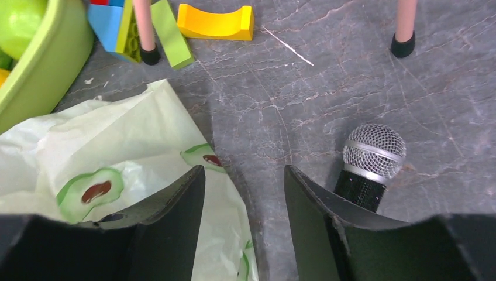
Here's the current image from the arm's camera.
lateral offset of the bag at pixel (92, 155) from the gripper fingers? (in centimeters)
=> 11.6 to the left
How far left or right of the fingertips is the black microphone? (in centimeters)
=> 10.3 to the right
